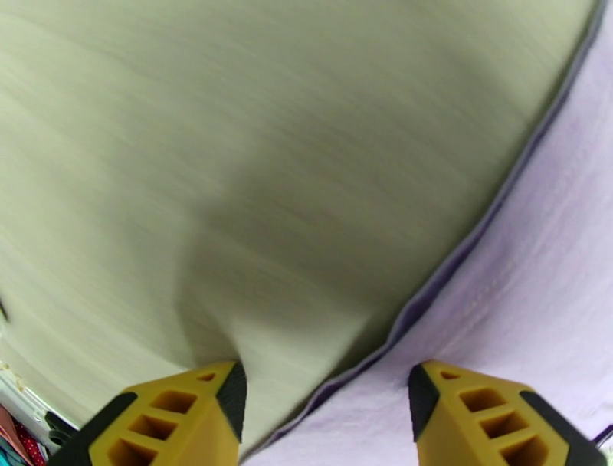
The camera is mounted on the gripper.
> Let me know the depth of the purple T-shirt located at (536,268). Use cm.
The image puts the purple T-shirt located at (536,268) at a depth of 7.3 centimetres.
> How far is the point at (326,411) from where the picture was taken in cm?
The point at (326,411) sits 9.8 centimetres from the camera.
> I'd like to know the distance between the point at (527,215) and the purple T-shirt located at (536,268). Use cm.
Between the point at (527,215) and the purple T-shirt located at (536,268), the distance is 1.8 centimetres.
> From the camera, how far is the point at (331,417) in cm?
The point at (331,417) has a depth from the camera of 10.0 centimetres.
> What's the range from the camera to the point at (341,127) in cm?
Judging by eye, the point at (341,127) is 6.0 centimetres from the camera.
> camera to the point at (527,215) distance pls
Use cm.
From the lens, the point at (527,215) is about 6.7 centimetres away.
